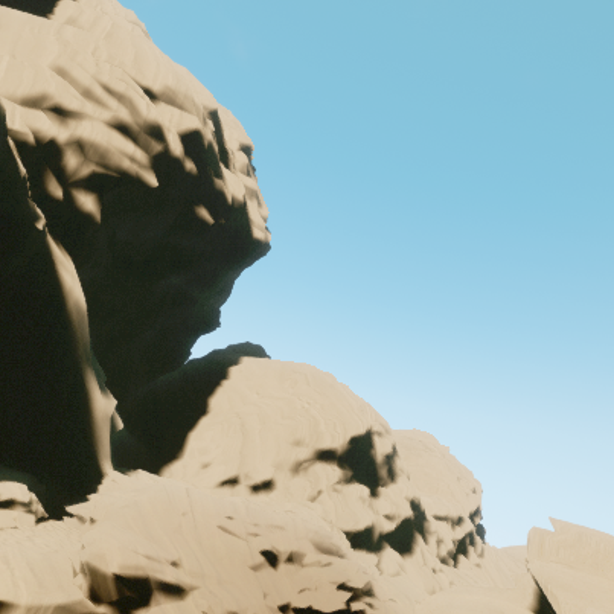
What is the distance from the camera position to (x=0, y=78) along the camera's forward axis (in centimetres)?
2156

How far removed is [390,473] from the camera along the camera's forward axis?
1476 inches

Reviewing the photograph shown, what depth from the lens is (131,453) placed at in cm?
2570

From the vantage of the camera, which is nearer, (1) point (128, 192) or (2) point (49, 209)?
(2) point (49, 209)

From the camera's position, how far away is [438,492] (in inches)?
2050

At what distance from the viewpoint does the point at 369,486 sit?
33.9m

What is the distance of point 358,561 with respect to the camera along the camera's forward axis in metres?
22.8

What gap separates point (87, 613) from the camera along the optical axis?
11.6 metres

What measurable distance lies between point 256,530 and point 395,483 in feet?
68.1

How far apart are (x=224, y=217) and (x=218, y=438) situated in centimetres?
1877

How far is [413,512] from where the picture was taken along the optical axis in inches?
1480

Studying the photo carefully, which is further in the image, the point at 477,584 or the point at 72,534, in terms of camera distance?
the point at 477,584

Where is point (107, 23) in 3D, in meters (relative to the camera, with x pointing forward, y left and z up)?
(33.47, 13.99, 19.73)

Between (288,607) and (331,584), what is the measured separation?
2.39m

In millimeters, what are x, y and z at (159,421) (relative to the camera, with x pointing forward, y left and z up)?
(29253, 9067, -6943)

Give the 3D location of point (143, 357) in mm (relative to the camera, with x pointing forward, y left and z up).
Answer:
(34425, 11768, -3595)

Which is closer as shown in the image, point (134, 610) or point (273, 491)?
point (134, 610)

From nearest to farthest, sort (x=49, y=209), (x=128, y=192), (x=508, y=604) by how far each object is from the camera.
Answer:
(x=508, y=604) → (x=49, y=209) → (x=128, y=192)

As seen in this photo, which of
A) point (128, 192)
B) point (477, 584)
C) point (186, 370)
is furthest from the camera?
point (477, 584)

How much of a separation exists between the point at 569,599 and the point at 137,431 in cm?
2637

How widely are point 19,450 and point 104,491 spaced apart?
3541mm

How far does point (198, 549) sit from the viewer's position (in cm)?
1634

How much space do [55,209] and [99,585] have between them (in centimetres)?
1714
